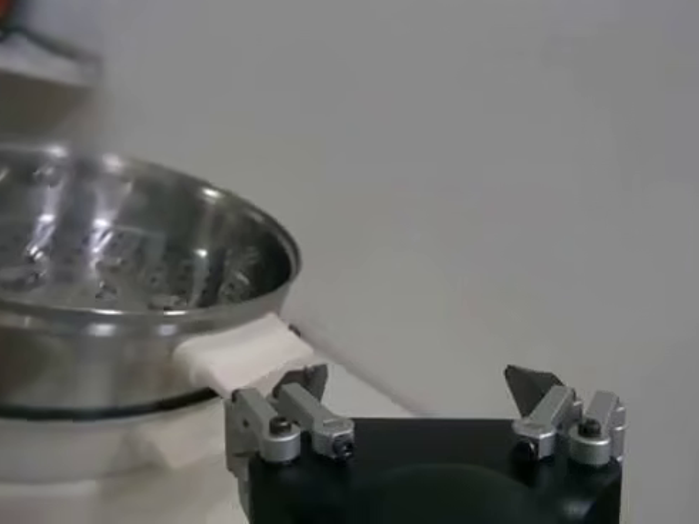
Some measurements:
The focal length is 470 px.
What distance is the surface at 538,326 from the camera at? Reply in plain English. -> The camera is 535 mm from the surface at 538,326.
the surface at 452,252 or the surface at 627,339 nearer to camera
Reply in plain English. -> The surface at 627,339 sits closer.
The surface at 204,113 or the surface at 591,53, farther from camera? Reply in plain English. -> I'd go with the surface at 204,113.
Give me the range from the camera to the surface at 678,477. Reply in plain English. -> Looks like 464 mm.
